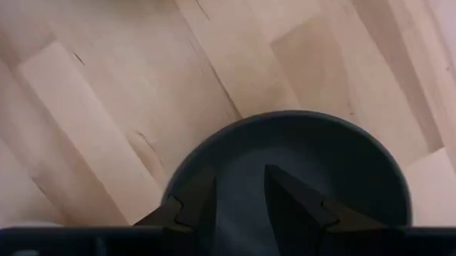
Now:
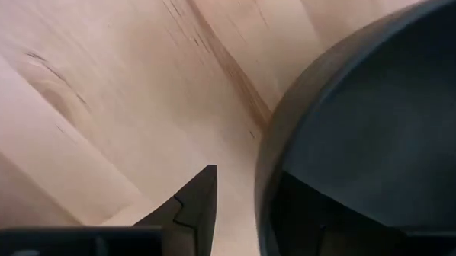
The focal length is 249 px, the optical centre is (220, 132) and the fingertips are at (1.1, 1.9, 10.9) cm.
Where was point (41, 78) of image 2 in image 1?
[140, 146]
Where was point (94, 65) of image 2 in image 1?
[173, 143]
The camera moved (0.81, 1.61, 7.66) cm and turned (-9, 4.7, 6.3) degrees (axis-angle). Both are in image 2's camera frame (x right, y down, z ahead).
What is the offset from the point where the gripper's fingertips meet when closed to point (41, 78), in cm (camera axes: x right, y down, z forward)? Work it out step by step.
In image 1: (140, 146)
Lens distortion: small
With the camera's turn undone = (140, 146) rotated by (9, -4.7, -6.3) degrees = (117, 117)
Parallax in x = 117 − 41 = 76 px
Pixels from centre = 117 − 220 = -103 px
Depth = (focal length × move right − pixels from centre × move ahead) ÷ parallax = (249 × 0.81 − (-103) × 7.66) ÷ 76 = (201.69 − (-788.98)) ÷ 76 = 990.67 ÷ 76 = 13.0 cm
Right of the camera ≈ -9.5 cm
Down from the camera ≈ -2.8 cm
From the fingertips = (right, down, depth) − fingertips = (-9.5, -2.8, 13.0) − (1.1, 1.9, 10.9) = (-10.6, -4.7, 2.1) cm
Between the fingers? no
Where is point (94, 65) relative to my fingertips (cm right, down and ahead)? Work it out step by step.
In image 1: (173, 143)
Lens distortion: small
With the camera's turn undone = (173, 143) rotated by (9, -4.7, -6.3) degrees = (151, 110)
Parallax in x = 151 − 94 = 57 px
Pixels from centre = 151 − 220 = -69 px
Depth = (focal length × move right − pixels from centre × move ahead) ÷ parallax = (249 × 0.81 − (-69) × 7.66) ÷ 57 = (201.69 − (-528.54)) ÷ 57 = 730.23 ÷ 57 = 12.8 cm
Right of the camera = (x − centre x) × depth ÷ focal length = (94 − 220) × 12.8 ÷ 249 = -6.5 cm
Down from the camera = (y − centre y) × depth ÷ focal length = (65 − 132) × 12.8 ÷ 249 = -3.4 cm
From the fingertips = (right, down, depth) − fingertips = (-6.5, -3.4, 12.8) − (1.1, 1.9, 10.9) = (-7.6, -5.3, 1.9) cm
Between the fingers? no
